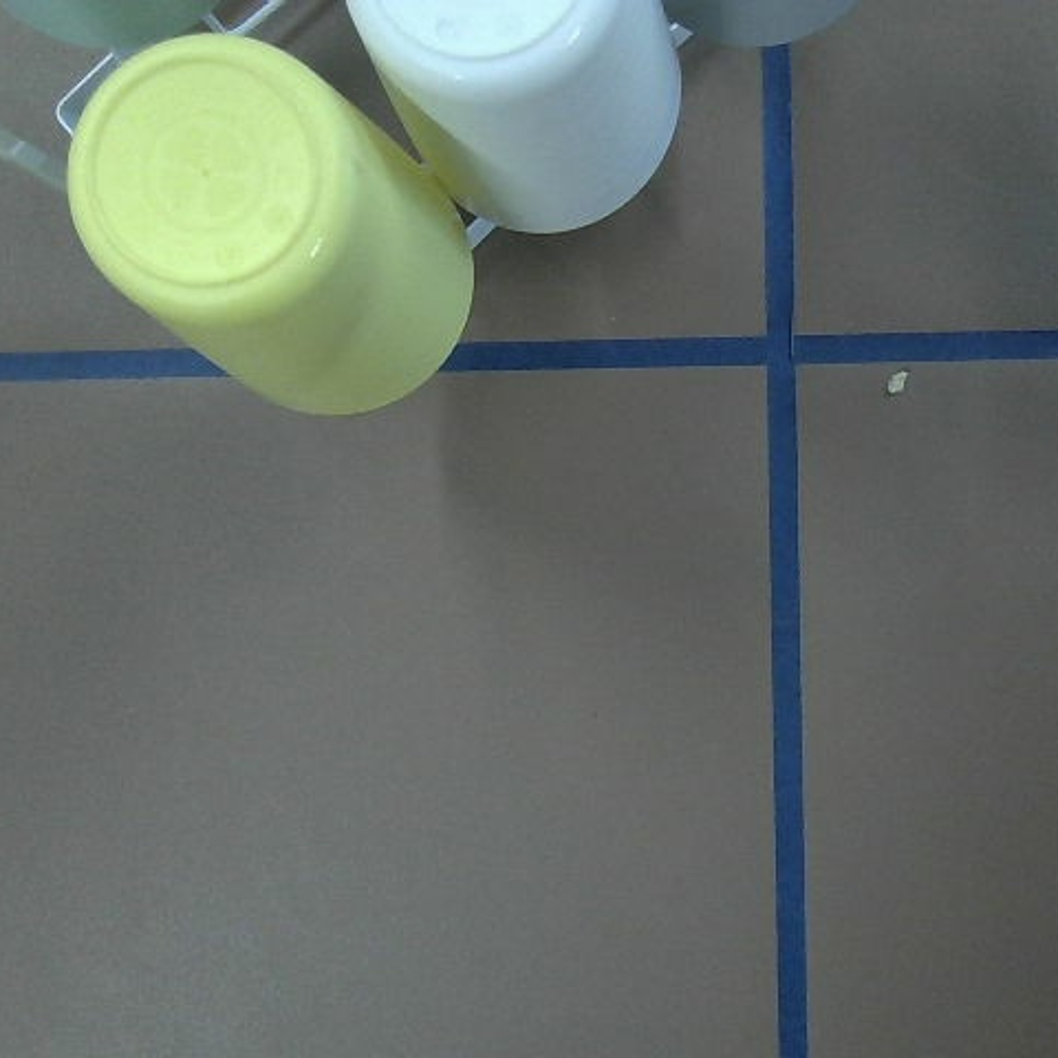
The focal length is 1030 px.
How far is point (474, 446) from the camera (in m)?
0.35
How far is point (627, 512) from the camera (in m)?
0.35
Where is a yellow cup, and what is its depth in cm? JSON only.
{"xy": [245, 208], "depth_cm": 19.5}
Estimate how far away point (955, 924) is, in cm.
34.7
